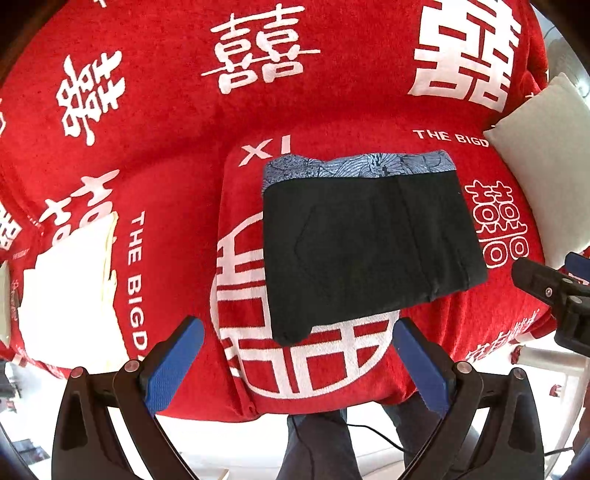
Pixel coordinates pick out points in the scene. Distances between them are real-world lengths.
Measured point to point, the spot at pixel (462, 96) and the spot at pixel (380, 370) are 58.2 centimetres apart.
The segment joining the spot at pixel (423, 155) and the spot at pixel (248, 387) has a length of 43.5 centimetres.
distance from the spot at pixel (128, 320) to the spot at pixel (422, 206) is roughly 49.3 centimetres
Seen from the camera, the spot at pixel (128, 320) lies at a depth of 31.1 centimetres.
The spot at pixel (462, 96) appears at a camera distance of 32.1 centimetres.
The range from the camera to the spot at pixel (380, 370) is 28.5 centimetres.
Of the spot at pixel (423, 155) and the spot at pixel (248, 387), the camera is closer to the spot at pixel (423, 155).
